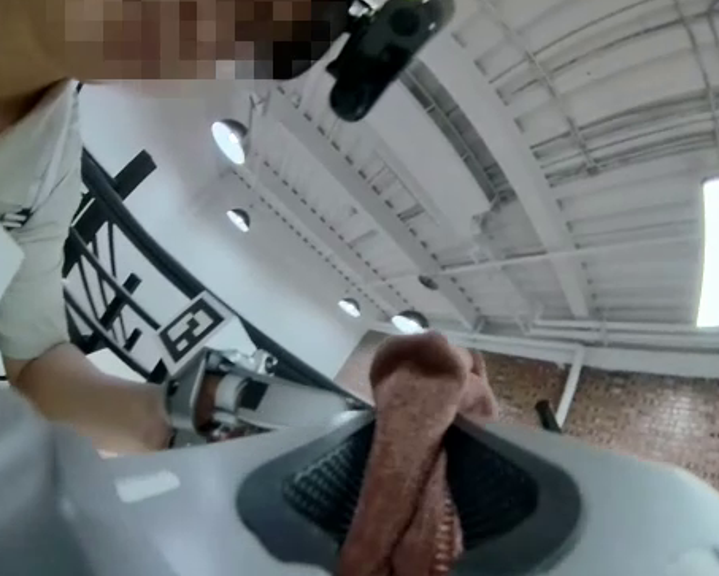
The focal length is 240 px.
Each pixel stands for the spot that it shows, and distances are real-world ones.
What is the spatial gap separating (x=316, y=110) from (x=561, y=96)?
8.328 feet

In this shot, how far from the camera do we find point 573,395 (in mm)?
1755

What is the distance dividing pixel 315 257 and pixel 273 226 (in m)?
1.328

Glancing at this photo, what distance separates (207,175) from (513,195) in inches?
259.89

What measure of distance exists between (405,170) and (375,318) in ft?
16.719

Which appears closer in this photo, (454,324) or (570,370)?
(570,370)

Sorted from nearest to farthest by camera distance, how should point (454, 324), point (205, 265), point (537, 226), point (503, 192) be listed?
point (537, 226), point (503, 192), point (454, 324), point (205, 265)

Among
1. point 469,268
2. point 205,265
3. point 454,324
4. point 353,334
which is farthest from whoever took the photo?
point 353,334

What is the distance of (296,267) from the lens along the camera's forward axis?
6.239m

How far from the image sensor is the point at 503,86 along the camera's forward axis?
119.1 cm

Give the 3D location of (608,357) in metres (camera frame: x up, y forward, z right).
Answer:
(-0.742, 1.637, 2.604)

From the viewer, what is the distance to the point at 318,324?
6334mm

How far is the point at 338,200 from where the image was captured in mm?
3872

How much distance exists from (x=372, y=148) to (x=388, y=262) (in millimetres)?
2283

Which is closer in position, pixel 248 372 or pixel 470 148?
pixel 248 372

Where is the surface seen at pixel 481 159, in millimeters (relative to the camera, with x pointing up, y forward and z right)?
(1124, 1742, 995)

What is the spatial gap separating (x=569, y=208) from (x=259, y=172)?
16.507 feet

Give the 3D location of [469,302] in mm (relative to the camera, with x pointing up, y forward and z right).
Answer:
(-222, 3555, 1740)

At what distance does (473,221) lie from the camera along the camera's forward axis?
195.4cm

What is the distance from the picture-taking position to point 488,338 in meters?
3.162

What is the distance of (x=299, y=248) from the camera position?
6303 mm

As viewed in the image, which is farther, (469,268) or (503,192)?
(469,268)

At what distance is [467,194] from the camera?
1791mm
